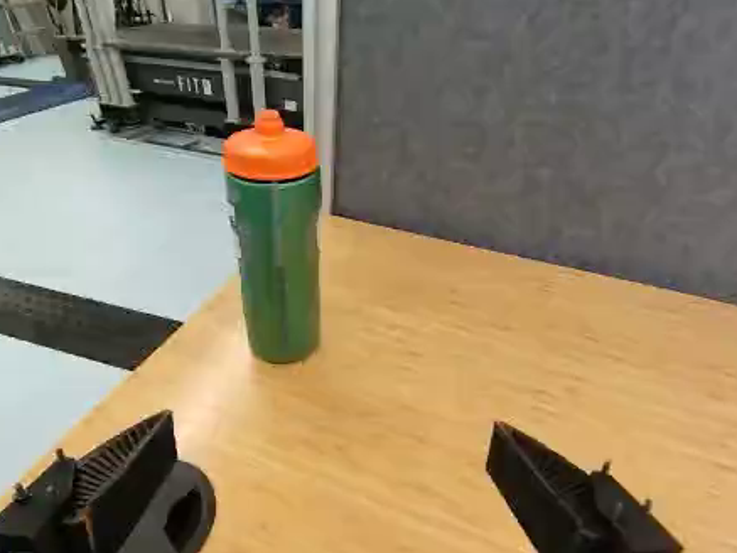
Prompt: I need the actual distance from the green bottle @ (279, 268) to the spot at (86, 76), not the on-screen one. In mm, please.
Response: 3478

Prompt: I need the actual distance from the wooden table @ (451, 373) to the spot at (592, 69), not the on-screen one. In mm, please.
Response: 379

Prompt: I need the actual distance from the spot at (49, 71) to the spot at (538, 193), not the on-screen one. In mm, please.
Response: 6302

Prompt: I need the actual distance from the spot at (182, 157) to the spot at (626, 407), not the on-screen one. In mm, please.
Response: 3007

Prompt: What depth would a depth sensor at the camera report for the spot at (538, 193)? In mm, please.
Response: 588

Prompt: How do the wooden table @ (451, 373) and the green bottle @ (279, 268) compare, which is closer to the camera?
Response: green bottle

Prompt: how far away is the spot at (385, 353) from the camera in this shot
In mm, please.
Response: 427

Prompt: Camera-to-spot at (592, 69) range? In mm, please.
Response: 511

